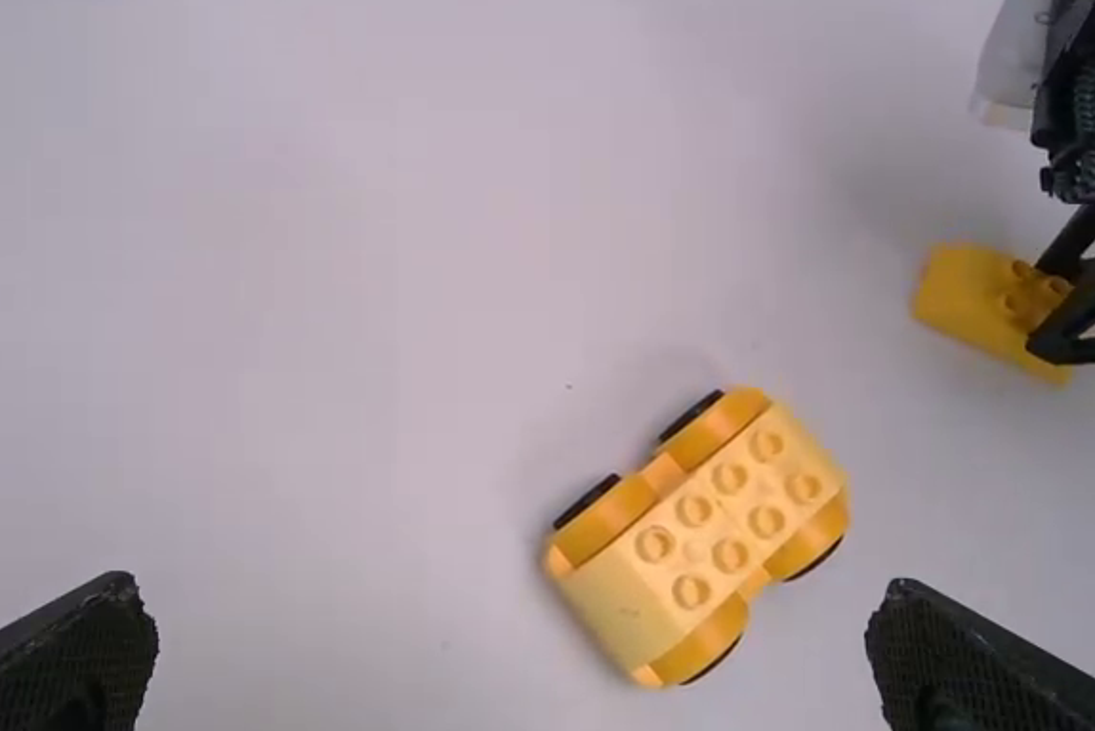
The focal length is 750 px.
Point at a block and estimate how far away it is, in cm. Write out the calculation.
Location: (987, 298)
Edges: (985, 349), (1024, 262)
Span in pixels = sqrt((1024 - 985)^2 + (349 - 262)^2) = 95 px
Physical span ≈ 3.7 cm
Depth = focal length * physical span / span in pixels = 750 * 3.7 / 95 = 29.2 cm
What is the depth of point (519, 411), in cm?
25.9
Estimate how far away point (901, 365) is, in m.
0.286
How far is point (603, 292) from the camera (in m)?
0.279
